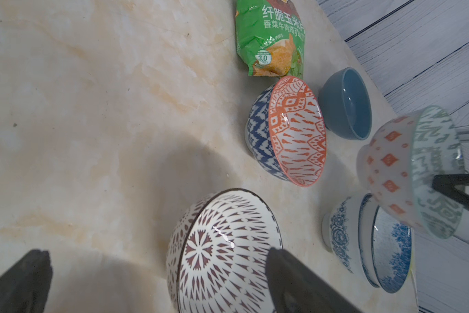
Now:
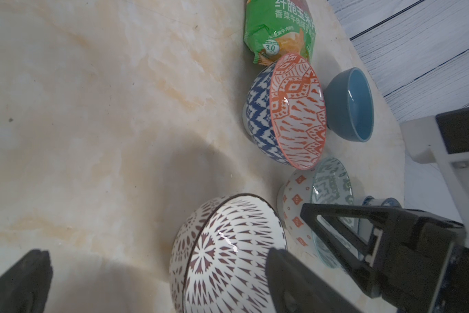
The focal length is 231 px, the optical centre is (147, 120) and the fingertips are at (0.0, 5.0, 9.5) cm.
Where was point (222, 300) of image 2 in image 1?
[221, 295]
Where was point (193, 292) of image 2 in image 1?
[192, 288]
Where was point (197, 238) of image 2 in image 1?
[189, 230]
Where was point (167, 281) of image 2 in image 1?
[165, 277]
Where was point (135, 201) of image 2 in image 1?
[133, 199]
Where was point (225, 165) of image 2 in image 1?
[221, 164]
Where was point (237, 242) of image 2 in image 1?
[234, 239]
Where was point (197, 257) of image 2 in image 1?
[195, 253]
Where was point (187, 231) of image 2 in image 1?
[180, 225]
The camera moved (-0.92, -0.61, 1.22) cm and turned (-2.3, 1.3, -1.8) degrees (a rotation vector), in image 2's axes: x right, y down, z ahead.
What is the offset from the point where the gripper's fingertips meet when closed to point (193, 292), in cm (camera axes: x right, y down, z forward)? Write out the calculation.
Match in image 1: (192, 288)
Lens distortion: small
With the camera's turn undone = (192, 288) rotated by (2.3, -1.3, 1.8) degrees = (180, 275)
Parallax in y = 275 − 292 = -17 px
Pixels from centre = 275 − 120 = 155 px
Depth = (focal length × move down − pixels from centre × move ahead) / parallax = (231 × (-0.61) − 155 × 1.22) / (-17) = (-140.91 − 189.1) / (-17) = -330.01 / (-17) = 19.4 cm
Right of the camera ≈ 3.8 cm
Down from the camera ≈ 13.5 cm
Offset = (right, down, depth) − fingertips = (3.8, 13.5, 19.4) − (0.0, 5.0, 9.5) = (3.8, 8.5, 9.9) cm
Between the fingers? no
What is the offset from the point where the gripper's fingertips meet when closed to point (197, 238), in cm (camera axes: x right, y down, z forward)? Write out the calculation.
Match in image 1: (189, 230)
Lens distortion: small
With the camera's turn undone = (189, 230) rotated by (2.3, -1.3, 1.8) degrees = (180, 220)
Parallax in y = 220 − 238 = -18 px
Pixels from centre = 220 − 120 = 100 px
Depth = (focal length × move down − pixels from centre × move ahead) / parallax = (231 × (-0.61) − 100 × 1.22) / (-18) = (-140.91 − 122) / (-18) = -262.91 / (-18) = 14.6 cm
Right of the camera ≈ 3.1 cm
Down from the camera ≈ 6.9 cm
Offset = (right, down, depth) − fingertips = (3.1, 6.9, 14.6) − (0.0, 5.0, 9.5) = (3.1, 1.9, 5.1) cm
Between the fingers? no
